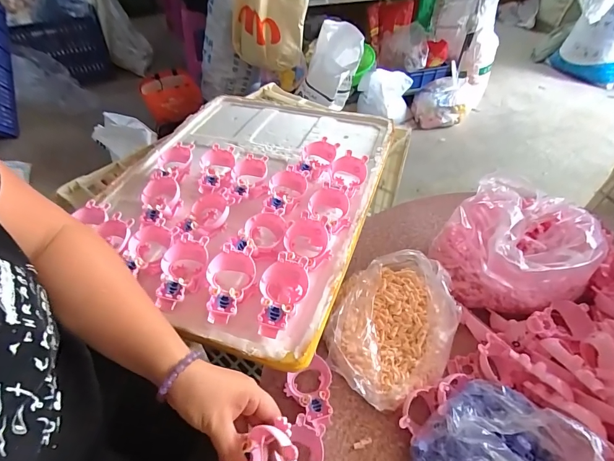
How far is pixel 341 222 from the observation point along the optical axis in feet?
1.74

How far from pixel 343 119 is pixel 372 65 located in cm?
149.5

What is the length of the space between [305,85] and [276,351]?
1.61 m

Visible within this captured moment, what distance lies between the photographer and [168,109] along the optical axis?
2030 millimetres

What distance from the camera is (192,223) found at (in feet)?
1.67

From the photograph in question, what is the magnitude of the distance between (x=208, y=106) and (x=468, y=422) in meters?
0.76

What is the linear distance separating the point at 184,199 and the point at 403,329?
417 millimetres

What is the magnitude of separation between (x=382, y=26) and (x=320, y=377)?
2.29 metres

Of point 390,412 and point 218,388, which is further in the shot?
point 390,412

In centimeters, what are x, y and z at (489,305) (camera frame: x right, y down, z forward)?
(29.5, 12.1, 56.3)

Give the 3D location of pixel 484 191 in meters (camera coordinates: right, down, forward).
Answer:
(0.284, -0.062, 0.557)

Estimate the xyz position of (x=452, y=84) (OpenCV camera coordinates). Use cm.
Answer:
(85.1, -85.5, 204.3)

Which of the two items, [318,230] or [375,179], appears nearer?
[318,230]

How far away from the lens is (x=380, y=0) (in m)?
1.96

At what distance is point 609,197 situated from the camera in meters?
1.46

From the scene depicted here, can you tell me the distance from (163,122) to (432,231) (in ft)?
5.93

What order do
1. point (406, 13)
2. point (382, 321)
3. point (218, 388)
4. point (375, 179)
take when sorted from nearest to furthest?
point (218, 388), point (382, 321), point (375, 179), point (406, 13)

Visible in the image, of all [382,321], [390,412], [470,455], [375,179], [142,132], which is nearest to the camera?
[470,455]

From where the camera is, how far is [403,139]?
2.464ft

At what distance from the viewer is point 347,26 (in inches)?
68.96

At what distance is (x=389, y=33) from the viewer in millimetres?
2168

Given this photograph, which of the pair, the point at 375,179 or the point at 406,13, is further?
the point at 406,13

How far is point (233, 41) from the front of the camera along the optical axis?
1864 mm
